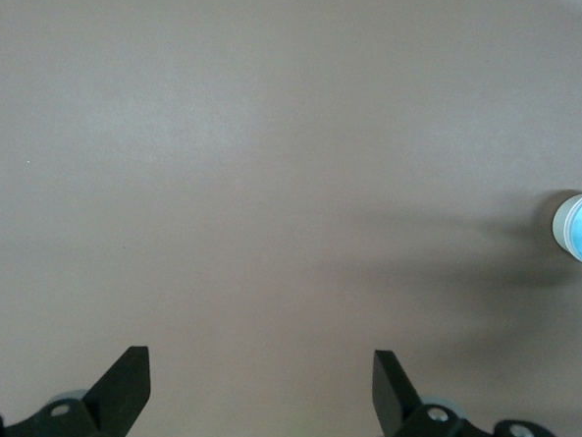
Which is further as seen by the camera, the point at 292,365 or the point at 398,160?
the point at 292,365

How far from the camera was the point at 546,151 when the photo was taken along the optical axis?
0.612 m

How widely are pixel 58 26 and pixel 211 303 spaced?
506 millimetres

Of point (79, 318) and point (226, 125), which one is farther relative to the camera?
point (79, 318)

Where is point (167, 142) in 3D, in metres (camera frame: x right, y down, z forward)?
(-0.201, -0.122, 0.616)

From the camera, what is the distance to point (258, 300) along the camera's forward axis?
0.650 meters

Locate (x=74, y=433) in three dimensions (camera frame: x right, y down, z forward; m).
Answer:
(-0.056, 0.055, 0.094)

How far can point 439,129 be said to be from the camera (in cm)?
61.0

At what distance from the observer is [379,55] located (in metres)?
0.595

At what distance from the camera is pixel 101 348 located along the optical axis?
665 mm

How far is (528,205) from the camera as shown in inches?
24.55

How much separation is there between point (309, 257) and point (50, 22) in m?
0.553

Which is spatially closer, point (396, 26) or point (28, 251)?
point (396, 26)

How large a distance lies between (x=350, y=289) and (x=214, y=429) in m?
0.364

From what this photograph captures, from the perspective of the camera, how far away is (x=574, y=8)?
585 mm

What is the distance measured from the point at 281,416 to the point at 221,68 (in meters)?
0.608

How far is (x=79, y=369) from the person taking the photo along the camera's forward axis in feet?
2.202

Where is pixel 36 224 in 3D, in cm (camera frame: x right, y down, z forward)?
(-43.3, 1.0, 63.6)

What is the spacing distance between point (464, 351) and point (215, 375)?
0.441 meters

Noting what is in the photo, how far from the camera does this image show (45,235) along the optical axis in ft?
2.095

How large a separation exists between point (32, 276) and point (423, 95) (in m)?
0.722
